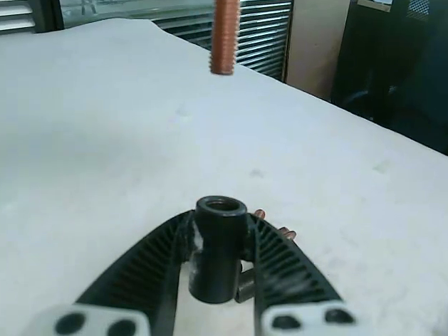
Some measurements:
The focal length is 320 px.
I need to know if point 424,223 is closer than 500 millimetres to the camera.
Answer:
yes
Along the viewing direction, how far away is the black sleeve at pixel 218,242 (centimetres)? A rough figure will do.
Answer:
12 centimetres
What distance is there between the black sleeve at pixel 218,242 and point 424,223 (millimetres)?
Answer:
265 millimetres
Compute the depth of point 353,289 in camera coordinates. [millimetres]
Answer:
237 millimetres
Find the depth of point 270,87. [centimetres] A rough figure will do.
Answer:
51 centimetres
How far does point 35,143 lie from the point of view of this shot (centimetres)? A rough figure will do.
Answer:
33 centimetres
